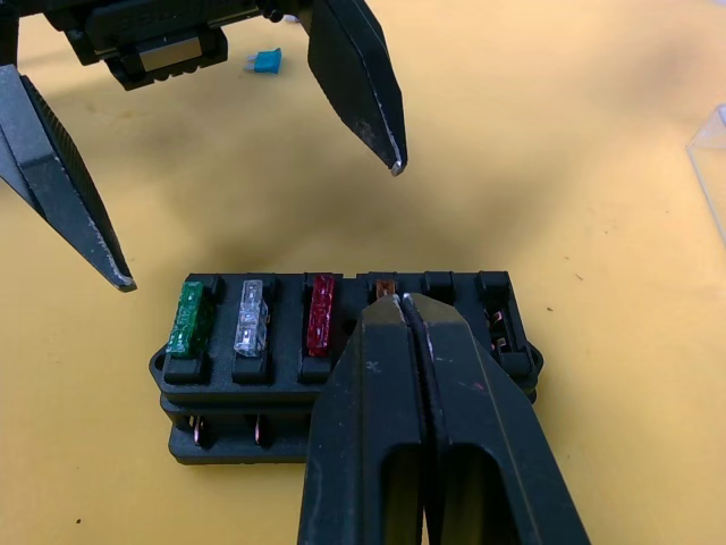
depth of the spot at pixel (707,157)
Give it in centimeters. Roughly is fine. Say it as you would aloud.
twenty centimetres
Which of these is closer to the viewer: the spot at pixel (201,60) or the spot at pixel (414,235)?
the spot at pixel (201,60)
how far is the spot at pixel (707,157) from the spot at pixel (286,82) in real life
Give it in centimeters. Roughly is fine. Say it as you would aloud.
twenty centimetres
